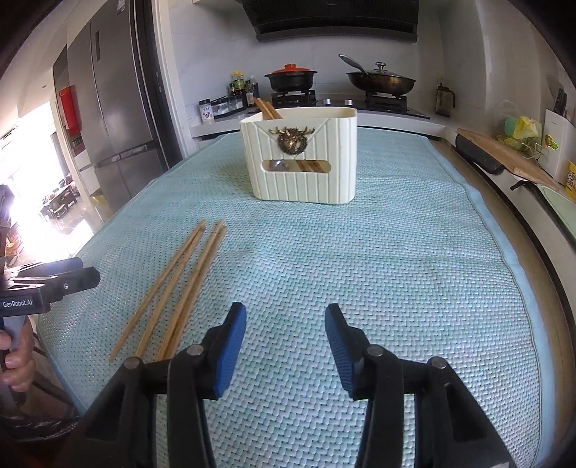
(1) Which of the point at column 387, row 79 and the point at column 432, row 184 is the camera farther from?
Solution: The point at column 387, row 79.
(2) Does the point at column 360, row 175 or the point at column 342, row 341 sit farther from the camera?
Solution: The point at column 360, row 175.
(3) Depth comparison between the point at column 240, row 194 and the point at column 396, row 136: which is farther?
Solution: The point at column 396, row 136.
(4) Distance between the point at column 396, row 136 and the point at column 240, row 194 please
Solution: 54.9 centimetres.
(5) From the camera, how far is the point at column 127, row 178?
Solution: 104.6 centimetres.
